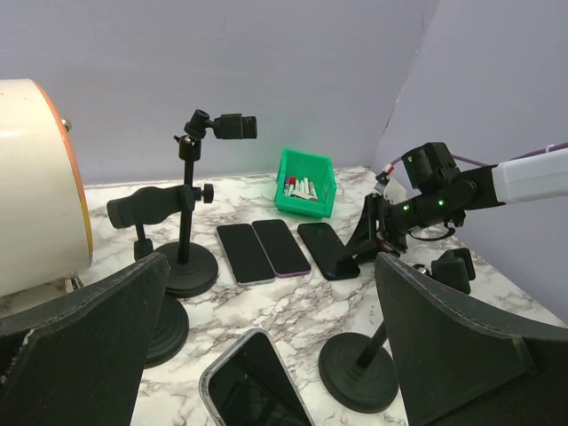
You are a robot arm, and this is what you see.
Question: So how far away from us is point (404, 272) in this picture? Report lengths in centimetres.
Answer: roughly 11.7 centimetres

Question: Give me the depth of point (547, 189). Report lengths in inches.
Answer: roughly 16.3 inches

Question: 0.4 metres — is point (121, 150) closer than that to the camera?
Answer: no

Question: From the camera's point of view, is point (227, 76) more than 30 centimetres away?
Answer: yes

